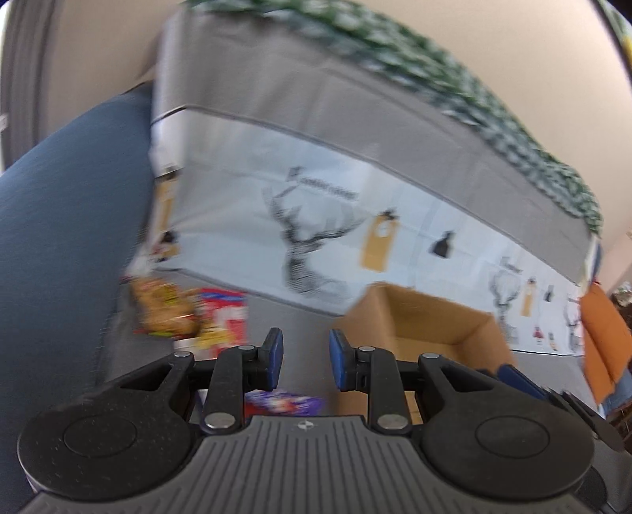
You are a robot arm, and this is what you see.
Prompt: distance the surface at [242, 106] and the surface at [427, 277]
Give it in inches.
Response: ~20.4 inches

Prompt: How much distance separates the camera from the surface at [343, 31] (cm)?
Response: ~35.9 centimetres

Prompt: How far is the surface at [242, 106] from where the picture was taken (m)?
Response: ~0.417 metres

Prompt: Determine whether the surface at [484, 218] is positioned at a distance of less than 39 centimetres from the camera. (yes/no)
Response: No

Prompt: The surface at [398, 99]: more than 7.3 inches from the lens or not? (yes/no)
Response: Yes

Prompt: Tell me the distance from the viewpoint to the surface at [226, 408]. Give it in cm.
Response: ~6.5 centimetres

